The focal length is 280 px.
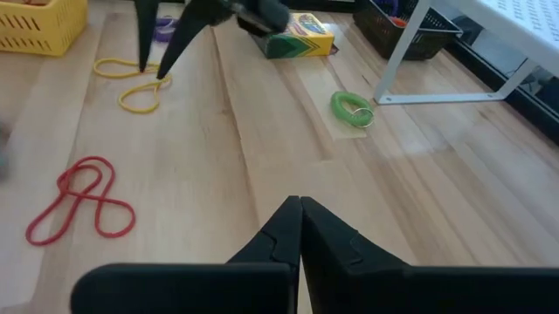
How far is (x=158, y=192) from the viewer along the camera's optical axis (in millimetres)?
217

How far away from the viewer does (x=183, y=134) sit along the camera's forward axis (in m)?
0.26

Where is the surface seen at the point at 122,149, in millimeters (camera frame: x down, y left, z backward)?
(-8, 130, -237)

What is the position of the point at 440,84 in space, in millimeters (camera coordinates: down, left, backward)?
(-106, -232, -399)

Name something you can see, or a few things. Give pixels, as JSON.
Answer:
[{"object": "yellow rubber bands", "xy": [140, 98]}]

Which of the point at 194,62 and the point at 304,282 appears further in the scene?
the point at 194,62

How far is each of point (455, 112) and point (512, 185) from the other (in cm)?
11.3

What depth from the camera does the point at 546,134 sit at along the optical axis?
0.36 metres

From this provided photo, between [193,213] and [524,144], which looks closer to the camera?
[193,213]

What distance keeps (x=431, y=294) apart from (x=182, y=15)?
0.778ft

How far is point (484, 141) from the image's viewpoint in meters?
0.33

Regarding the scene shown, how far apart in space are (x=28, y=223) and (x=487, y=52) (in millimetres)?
604

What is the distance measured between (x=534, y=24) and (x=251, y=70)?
0.26 meters

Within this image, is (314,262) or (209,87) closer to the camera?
(314,262)

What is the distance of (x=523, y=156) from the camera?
32.1cm

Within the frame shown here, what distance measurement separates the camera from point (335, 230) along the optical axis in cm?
7.5

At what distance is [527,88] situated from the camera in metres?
0.39

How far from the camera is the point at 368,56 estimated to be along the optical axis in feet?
1.37
